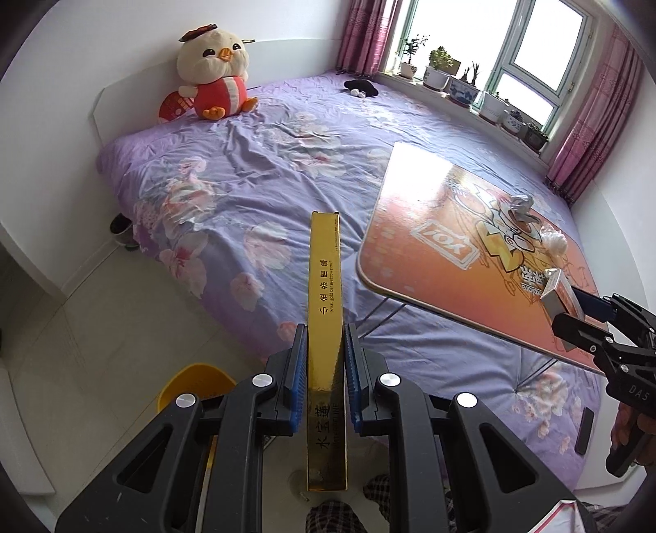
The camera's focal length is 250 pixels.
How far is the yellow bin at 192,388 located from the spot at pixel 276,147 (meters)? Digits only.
0.811
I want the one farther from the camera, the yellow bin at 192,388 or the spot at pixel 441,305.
yellow bin at 192,388
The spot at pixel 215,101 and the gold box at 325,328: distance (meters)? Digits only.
1.070
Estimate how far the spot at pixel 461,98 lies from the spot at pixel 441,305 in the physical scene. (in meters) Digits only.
1.864
